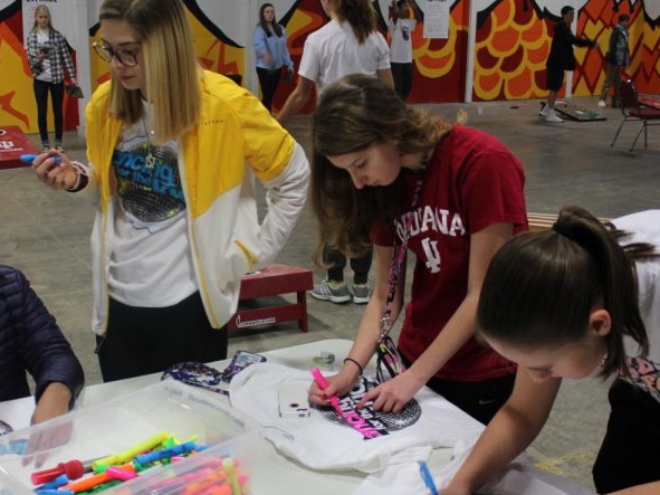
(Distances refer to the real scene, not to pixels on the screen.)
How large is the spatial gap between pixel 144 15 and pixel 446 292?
3.02 ft

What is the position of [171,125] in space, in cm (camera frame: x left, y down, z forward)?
(38, -29, 194)

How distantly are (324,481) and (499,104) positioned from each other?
39.5 feet

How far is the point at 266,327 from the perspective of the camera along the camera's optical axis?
13.6ft

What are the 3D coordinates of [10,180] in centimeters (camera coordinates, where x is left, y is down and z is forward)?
(287, -61, 720)

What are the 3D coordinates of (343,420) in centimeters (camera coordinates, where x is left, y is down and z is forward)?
(-3, 36, 171)

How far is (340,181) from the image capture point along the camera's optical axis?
1.83m

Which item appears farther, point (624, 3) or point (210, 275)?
point (624, 3)

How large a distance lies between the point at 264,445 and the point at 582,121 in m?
10.5

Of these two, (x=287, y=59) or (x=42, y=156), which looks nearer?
(x=42, y=156)

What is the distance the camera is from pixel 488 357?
1865 mm

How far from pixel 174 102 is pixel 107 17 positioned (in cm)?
24

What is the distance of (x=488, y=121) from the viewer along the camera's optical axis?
11115 mm

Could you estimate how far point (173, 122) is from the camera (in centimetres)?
194

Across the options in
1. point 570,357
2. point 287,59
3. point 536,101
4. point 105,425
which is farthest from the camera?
point 536,101

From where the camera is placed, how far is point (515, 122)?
11.1 m

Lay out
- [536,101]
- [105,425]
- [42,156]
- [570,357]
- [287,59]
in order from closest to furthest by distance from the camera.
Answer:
[570,357], [105,425], [42,156], [287,59], [536,101]

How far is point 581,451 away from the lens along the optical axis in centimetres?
298

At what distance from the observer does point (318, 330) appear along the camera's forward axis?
13.5 feet

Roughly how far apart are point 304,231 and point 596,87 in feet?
32.2

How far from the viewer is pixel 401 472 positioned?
5.03 ft

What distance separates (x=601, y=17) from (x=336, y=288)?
1119 centimetres

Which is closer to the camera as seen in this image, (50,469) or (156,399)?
(50,469)
